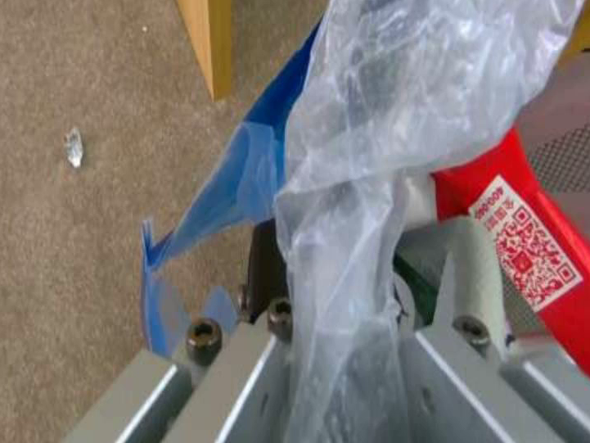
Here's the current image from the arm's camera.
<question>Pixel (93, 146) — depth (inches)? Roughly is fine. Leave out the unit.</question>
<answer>18</answer>
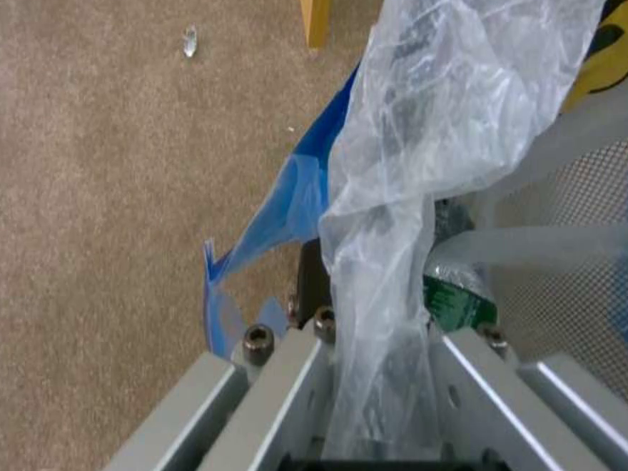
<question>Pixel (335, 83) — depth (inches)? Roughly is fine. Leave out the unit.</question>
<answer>20</answer>
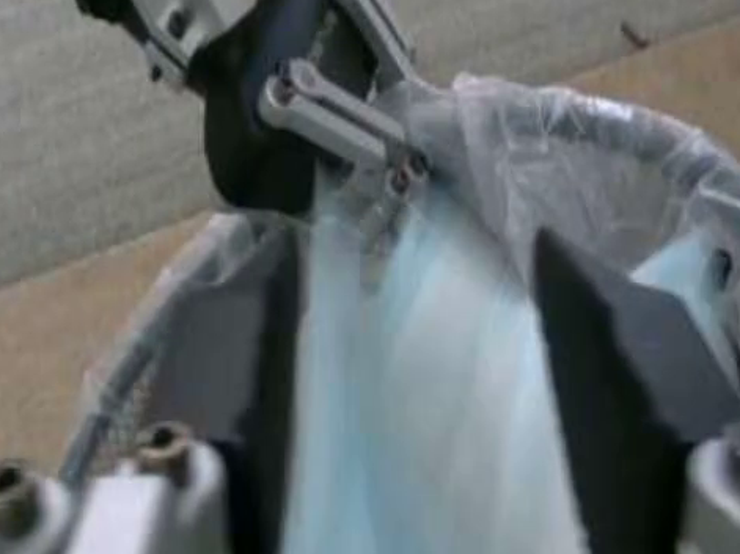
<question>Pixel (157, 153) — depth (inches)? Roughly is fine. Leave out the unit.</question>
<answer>35</answer>
